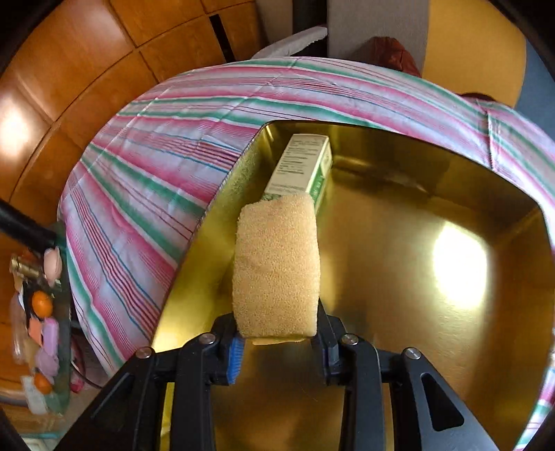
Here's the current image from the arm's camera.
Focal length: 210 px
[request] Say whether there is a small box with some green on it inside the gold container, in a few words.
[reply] Yes, there is.
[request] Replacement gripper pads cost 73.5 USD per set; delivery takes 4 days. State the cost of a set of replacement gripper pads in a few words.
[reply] 73.5 USD per set
[request] The spot at pixel 297,263 or the spot at pixel 343,186, farther from camera?
[reply] Looks like the spot at pixel 343,186.
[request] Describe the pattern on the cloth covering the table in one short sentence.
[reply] The cloth has stripes in pink, white, green and other colours.
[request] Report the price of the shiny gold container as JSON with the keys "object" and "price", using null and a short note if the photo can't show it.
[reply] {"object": "shiny gold container", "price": null, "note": "The photo can't show the price."}
